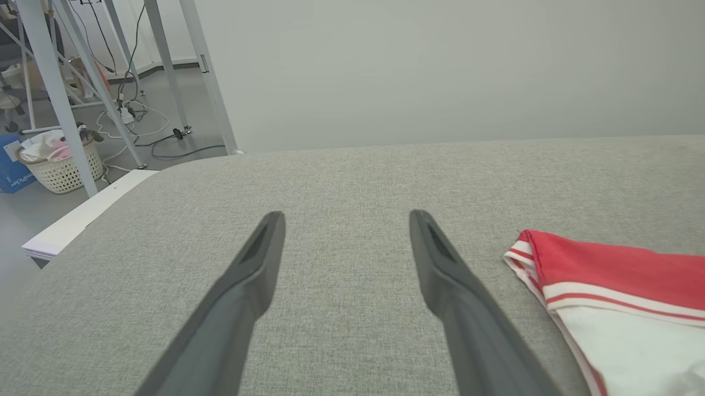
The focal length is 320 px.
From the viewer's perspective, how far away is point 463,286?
0.08m

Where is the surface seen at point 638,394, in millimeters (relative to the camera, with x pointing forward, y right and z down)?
(149, 138, 95)

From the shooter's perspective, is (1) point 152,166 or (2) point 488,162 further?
(1) point 152,166

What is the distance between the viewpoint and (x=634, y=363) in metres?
0.16

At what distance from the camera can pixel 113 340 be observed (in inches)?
8.38

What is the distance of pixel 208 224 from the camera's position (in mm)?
313

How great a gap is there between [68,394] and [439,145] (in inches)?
17.25

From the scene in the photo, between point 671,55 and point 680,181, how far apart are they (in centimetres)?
38.4

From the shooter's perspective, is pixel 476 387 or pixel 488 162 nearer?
pixel 476 387

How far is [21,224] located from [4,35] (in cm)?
164.3

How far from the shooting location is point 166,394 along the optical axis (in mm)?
50

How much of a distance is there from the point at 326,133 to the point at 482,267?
1.672ft

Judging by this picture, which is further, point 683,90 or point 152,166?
point 152,166

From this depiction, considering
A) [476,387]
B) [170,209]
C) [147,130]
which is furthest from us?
[147,130]

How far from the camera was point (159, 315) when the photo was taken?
0.23 metres

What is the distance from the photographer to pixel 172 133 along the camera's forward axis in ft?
5.16

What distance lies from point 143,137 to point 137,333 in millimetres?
1709

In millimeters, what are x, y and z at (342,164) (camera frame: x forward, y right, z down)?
(397, -13, -42)

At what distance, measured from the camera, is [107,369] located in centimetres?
19.6

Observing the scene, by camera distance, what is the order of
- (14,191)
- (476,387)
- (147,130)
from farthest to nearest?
(147,130) → (14,191) → (476,387)

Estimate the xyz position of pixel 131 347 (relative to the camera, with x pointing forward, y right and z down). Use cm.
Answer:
(20.8, -15.6, 10.6)

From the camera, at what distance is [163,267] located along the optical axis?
26.8 centimetres

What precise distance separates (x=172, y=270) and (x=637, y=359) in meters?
0.32
